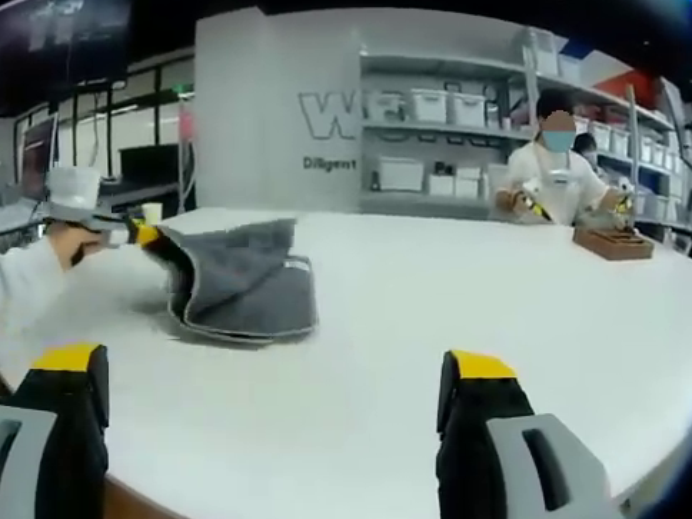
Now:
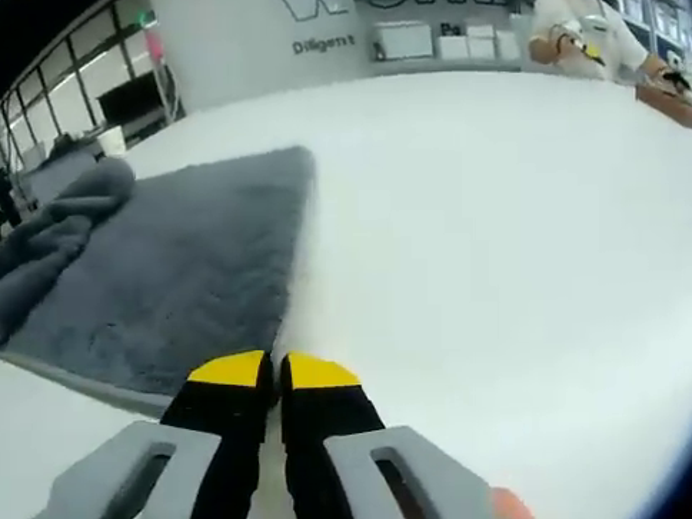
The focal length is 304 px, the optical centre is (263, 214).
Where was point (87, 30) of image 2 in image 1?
[131, 82]
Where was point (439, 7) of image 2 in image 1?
[438, 147]
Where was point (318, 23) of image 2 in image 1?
[329, 144]
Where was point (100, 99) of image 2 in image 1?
[122, 152]
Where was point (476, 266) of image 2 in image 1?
[346, 325]
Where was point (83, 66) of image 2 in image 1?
[114, 111]
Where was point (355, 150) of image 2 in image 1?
[316, 270]
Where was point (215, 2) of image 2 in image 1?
[248, 101]
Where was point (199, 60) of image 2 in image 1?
[220, 150]
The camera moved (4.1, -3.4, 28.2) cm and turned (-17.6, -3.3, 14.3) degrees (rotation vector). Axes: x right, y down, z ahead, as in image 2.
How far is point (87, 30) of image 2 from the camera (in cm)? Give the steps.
In image 1: (131, 82)
Lens distortion: too large to triangulate
Depth: about 292.2 cm
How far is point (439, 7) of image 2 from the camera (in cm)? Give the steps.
In image 1: (438, 147)
Lens distortion: too large to triangulate
Depth: about 172.6 cm
